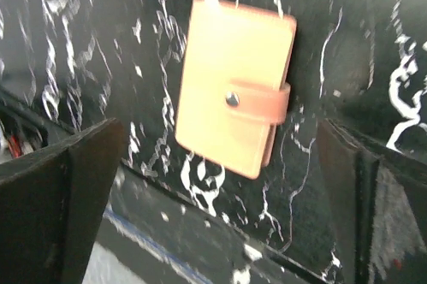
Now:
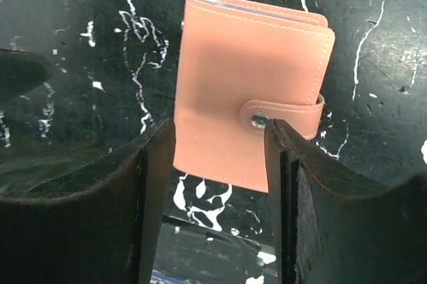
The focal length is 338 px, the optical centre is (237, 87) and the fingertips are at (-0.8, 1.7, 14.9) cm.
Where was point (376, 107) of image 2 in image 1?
[340, 105]
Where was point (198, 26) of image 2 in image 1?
[198, 21]
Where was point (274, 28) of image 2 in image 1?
[247, 24]
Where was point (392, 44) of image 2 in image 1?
[350, 46]
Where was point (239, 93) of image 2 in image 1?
[223, 78]
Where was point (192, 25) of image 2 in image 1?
[195, 20]
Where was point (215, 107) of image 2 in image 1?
[206, 89]
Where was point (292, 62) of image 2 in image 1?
[260, 52]
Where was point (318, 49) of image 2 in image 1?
[279, 42]
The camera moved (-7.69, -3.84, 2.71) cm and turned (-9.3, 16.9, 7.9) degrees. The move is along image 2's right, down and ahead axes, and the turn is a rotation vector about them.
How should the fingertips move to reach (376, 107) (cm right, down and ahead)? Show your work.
Match in image 1: (340, 105)
Lens distortion: small
Without the rotation = (340, 105) rotated by (9.3, -16.9, -7.9) degrees = (235, 43)
Disparity in x = 235 - 376 = -141 px
Pixels from centre = 235 - 237 = -2 px
Depth = (focal length * move right - pixels from centre * move ahead) / disparity = (338 * (-7.69) - (-2) * 2.71) / (-141) = (-2599.22 - (-5.42)) / (-141) = -2593.8 / (-141) = 18.4 cm
Right of the camera = (x - centre x) * depth / focal length = (376 - 237) * 18.4 / 338 = 7.6 cm
Down from the camera = (y - centre y) * depth / focal length = (107 - 87) * 18.4 / 338 = 1.1 cm
Offset = (right, down, depth) - fingertips = (7.6, 1.1, 18.4) - (-0.8, 1.7, 14.9) = (8.4, -0.6, 3.5) cm
Is that point where the fingertips would close? no
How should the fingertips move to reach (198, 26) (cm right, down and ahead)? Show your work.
Match in image 1: (198, 21)
Lens distortion: small
Without the rotation = (198, 21) rotated by (9.3, -16.9, -7.9) degrees = (71, -33)
Disparity in x = 71 - 198 = -127 px
Pixels from centre = 71 - 237 = -166 px
Depth = (focal length * move right - pixels from centre * move ahead) / disparity = (338 * (-7.69) - (-166) * 2.71) / (-127) = (-2599.22 - (-449.86)) / (-127) = -2149.36 / (-127) = 16.9 cm
Right of the camera = (x - centre x) * depth / focal length = (198 - 237) * 16.9 / 338 = -1.9 cm
Down from the camera = (y - centre y) * depth / focal length = (26 - 87) * 16.9 / 338 = -3.0 cm
Offset = (right, down, depth) - fingertips = (-1.9, -3.0, 16.9) - (-0.8, 1.7, 14.9) = (-1.1, -4.7, 2.0) cm
Is that point where the fingertips would close? no
